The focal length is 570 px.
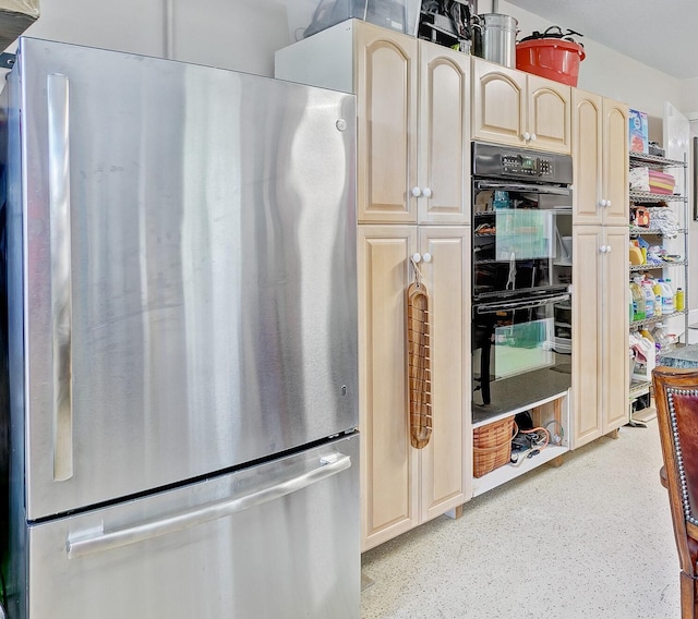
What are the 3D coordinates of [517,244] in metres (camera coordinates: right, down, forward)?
(0.76, -0.29, 2.60)

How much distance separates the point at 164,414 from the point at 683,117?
4785mm

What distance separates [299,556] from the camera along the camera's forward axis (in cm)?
155

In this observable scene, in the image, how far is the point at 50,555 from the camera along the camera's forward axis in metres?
1.18

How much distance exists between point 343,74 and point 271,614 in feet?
5.47

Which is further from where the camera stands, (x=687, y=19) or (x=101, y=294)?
(x=687, y=19)

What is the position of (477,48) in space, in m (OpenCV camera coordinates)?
(0.57, -1.16, 2.55)

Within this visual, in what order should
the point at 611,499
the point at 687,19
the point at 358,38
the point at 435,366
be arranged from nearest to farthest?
the point at 358,38 → the point at 435,366 → the point at 611,499 → the point at 687,19

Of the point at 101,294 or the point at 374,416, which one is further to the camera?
the point at 374,416

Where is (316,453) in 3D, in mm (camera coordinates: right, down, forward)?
(-89, 399, 1585)

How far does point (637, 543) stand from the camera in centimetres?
229

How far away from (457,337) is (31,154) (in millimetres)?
1684

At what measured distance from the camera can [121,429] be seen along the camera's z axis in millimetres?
1252

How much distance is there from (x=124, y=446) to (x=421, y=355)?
1188mm

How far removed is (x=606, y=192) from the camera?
3184 millimetres

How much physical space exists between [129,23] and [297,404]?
4.69 ft

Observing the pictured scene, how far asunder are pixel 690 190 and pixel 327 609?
16.0ft

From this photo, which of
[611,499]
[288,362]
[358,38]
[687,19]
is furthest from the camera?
[687,19]

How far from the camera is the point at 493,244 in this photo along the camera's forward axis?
2471 mm

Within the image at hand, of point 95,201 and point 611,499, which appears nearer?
point 95,201

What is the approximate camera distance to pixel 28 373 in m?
1.15

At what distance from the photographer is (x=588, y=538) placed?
2.33 metres

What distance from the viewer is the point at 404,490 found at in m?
2.18
